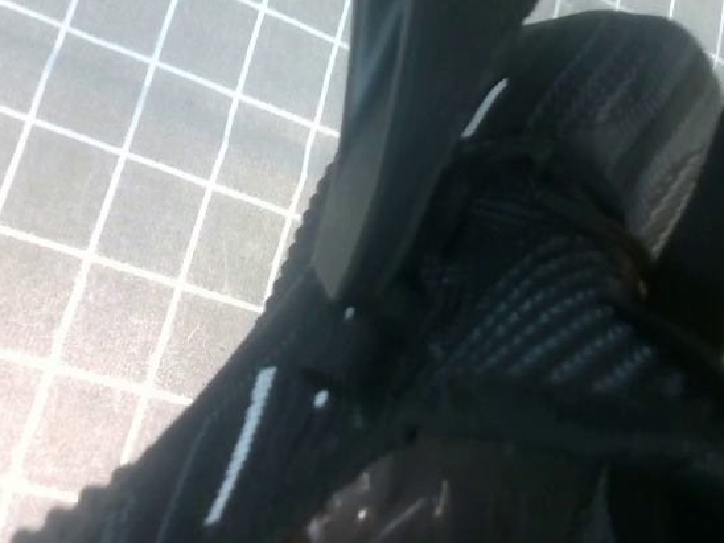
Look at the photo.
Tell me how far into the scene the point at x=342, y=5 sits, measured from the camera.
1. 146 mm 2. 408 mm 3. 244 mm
2

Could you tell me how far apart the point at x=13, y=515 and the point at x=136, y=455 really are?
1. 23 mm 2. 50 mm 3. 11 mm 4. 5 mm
2

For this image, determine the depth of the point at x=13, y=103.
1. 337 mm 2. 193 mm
1

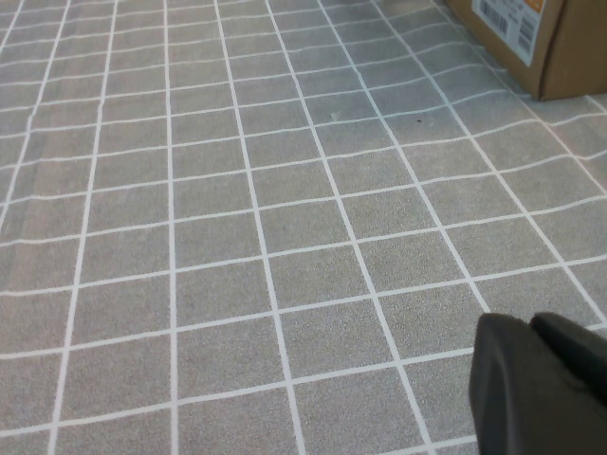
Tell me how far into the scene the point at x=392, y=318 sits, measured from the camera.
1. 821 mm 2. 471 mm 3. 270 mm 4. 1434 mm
3

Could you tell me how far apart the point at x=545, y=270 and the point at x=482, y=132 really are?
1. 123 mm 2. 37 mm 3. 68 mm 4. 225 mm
1

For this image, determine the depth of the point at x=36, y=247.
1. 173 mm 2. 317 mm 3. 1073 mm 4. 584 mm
2

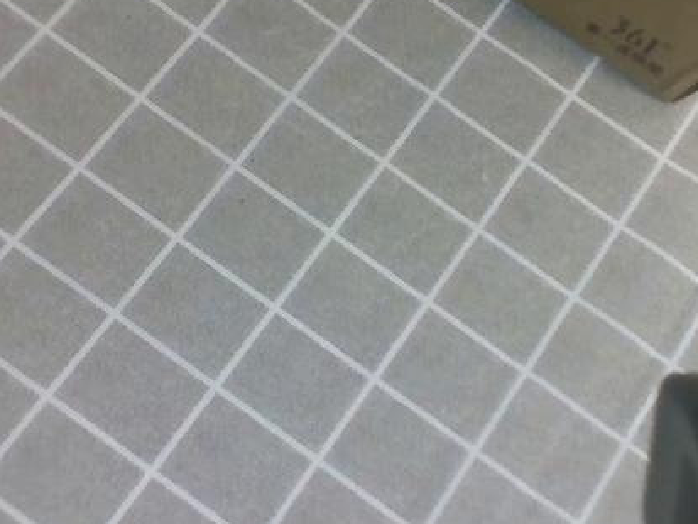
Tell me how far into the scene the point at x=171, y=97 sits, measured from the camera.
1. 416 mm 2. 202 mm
1

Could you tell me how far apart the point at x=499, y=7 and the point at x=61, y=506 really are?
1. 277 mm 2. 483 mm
1

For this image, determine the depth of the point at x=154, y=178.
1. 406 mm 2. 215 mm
1

